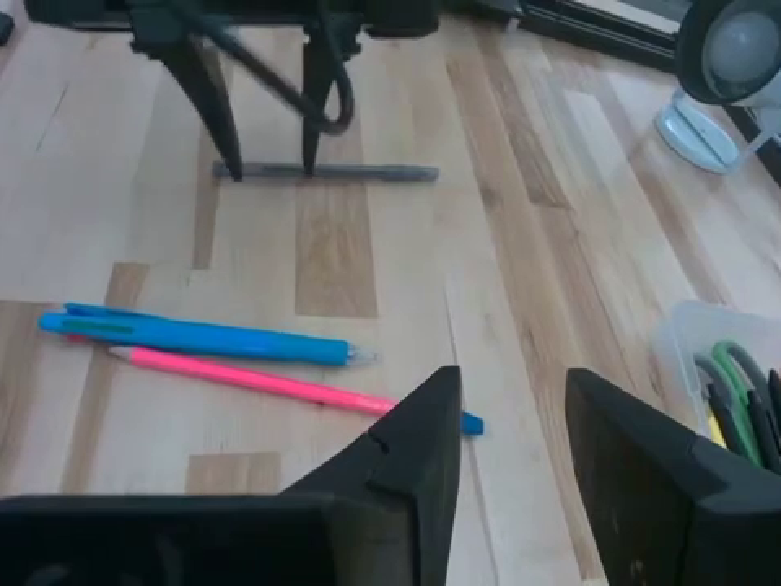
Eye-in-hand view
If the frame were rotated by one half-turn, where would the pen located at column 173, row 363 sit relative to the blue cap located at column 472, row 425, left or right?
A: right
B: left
A

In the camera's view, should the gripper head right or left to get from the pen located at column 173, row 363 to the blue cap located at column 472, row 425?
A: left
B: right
B

